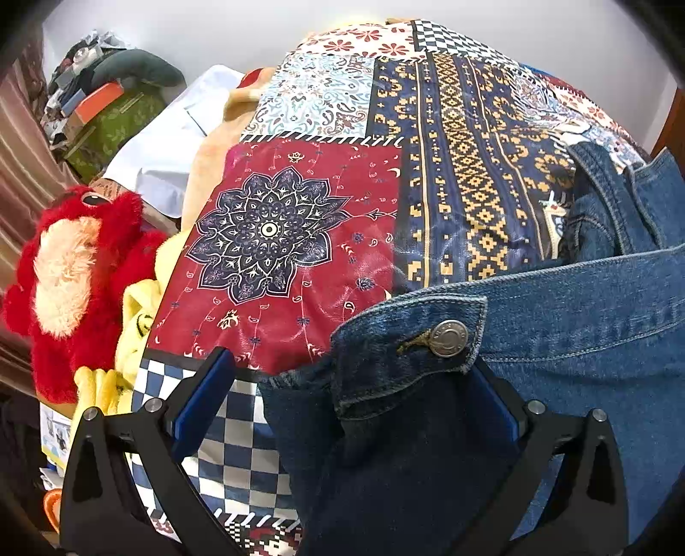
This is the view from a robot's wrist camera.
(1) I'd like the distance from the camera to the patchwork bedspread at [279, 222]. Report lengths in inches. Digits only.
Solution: 7.0
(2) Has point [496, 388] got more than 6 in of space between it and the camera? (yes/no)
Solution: no
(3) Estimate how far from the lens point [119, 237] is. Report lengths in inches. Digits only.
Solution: 8.8
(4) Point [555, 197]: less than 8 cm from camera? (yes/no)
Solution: no
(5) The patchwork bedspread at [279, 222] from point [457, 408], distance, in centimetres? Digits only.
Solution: 15.6
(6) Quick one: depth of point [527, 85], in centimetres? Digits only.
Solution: 22.6
